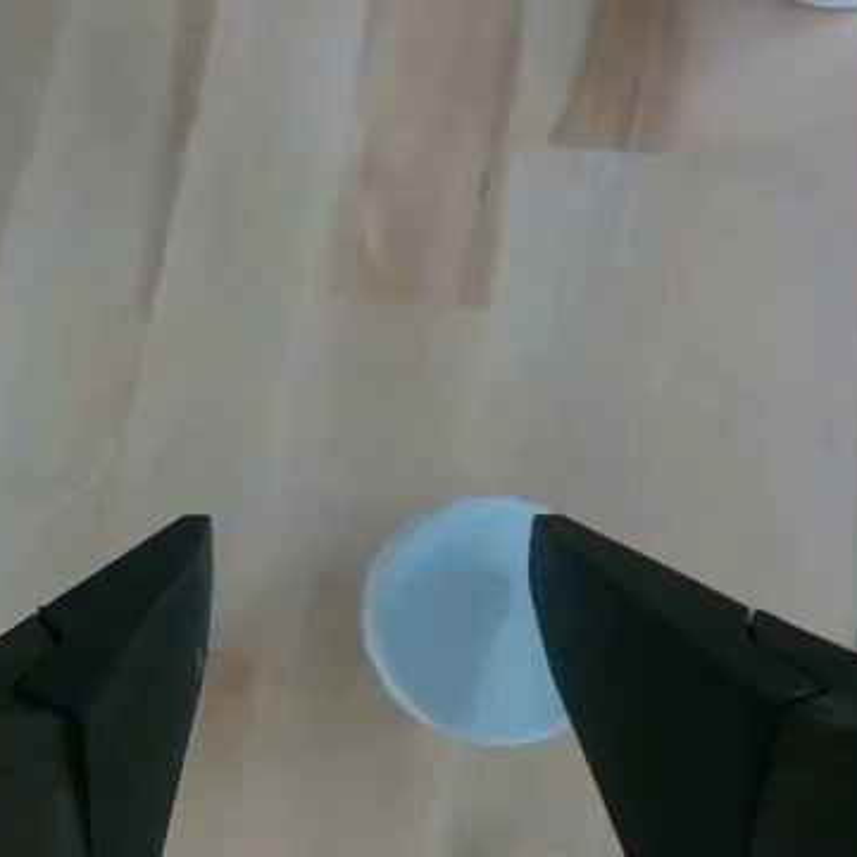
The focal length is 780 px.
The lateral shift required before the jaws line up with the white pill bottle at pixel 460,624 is 0.01 metres right.
